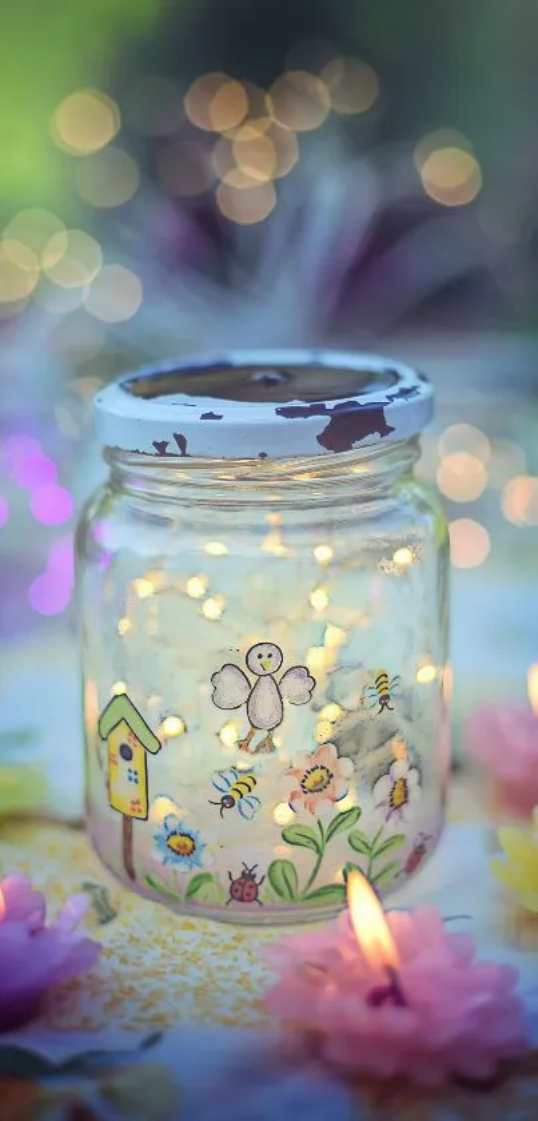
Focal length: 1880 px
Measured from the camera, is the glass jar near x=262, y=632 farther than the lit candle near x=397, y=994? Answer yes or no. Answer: yes
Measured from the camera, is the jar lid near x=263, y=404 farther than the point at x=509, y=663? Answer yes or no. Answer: no
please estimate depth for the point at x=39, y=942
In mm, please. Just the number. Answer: 365
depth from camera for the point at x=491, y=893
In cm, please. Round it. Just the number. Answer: 40
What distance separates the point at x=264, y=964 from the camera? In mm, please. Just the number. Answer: 379
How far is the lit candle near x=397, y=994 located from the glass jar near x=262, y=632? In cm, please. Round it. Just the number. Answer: 10
